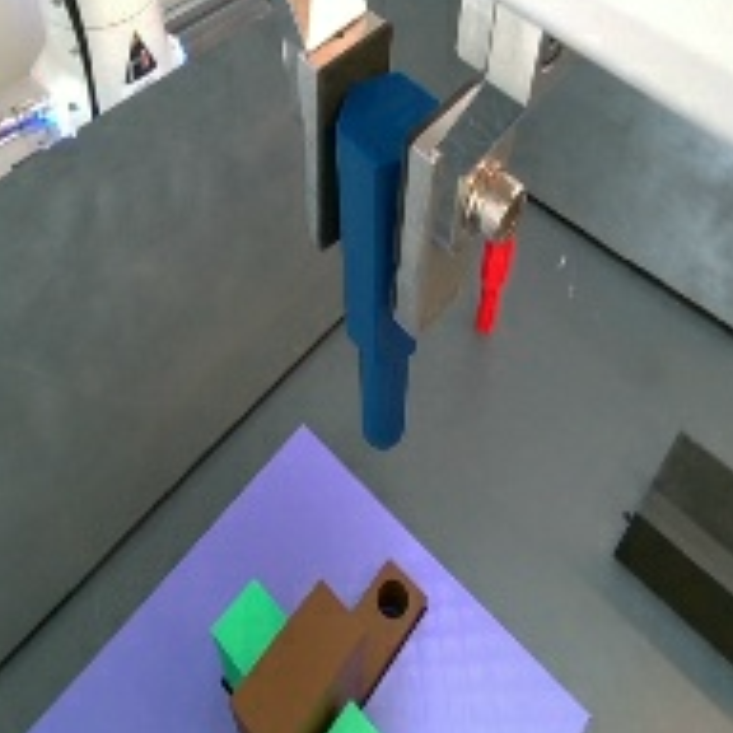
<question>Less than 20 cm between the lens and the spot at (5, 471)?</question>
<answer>no</answer>
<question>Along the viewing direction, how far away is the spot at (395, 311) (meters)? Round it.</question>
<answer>It's about 0.15 m away.</answer>
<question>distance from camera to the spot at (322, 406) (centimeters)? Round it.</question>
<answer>Somewhere near 51 cm.</answer>
